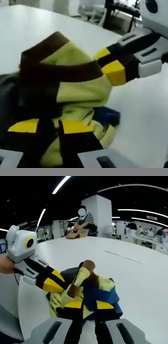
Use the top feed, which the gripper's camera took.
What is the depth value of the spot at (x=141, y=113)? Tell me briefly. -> It's roughly 21.4 cm from the lens.
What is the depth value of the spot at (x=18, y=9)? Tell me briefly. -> It's roughly 69.1 cm from the lens.
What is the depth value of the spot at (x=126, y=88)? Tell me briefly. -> It's roughly 26.1 cm from the lens.
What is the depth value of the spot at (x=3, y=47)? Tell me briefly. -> It's roughly 27.8 cm from the lens.
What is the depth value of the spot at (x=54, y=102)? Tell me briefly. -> It's roughly 12.6 cm from the lens.
